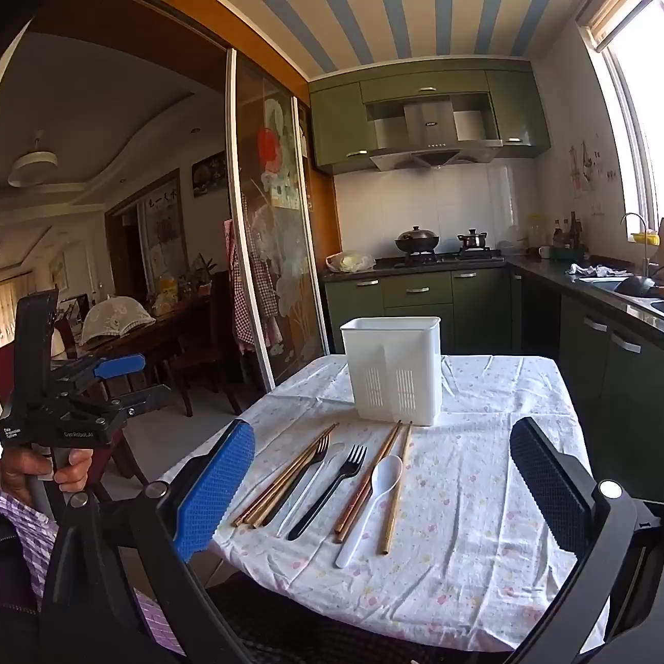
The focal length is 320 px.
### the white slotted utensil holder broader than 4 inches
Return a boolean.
True

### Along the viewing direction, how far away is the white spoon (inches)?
13.0 inches

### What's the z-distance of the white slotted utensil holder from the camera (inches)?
18.2 inches

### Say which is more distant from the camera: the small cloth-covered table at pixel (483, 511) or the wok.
The wok

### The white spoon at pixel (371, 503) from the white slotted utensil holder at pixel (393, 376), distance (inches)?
7.6 inches

